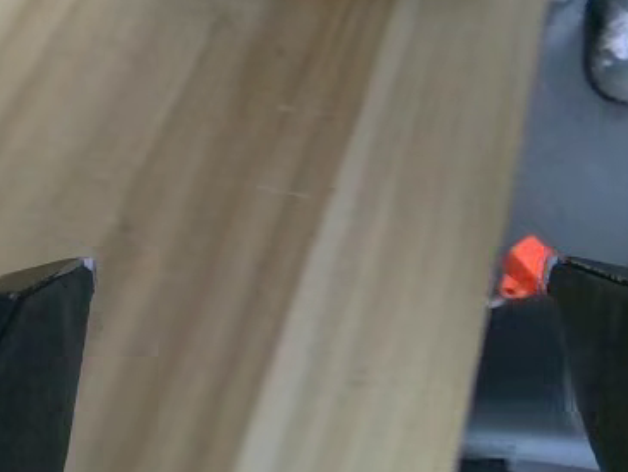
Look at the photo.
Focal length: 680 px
Question: Please compare the surface at (326,11) and the surface at (229,376) and say which is nearer to the camera. Use a full sentence.
Answer: For the surface at (326,11) versus the surface at (229,376), closer to the camera is the surface at (229,376).

Question: What's the depth of the surface at (284,324) in this frame? Tell me briefly.
Answer: The surface at (284,324) sits 7.3 inches from the camera.

Question: Tell me how far it is between the surface at (326,11) and the surface at (300,162). Use a full sentence.
Answer: The distance separating the surface at (326,11) and the surface at (300,162) is roughly 2.5 inches.

Question: The surface at (284,324) to the surface at (229,376), how far? Use a full sentence.
Answer: The distance separating the surface at (284,324) and the surface at (229,376) is roughly 0.8 inches.

Question: depth of the surface at (171,145)
Use a full sentence.
Answer: The photo places the surface at (171,145) at a depth of 8.0 inches.

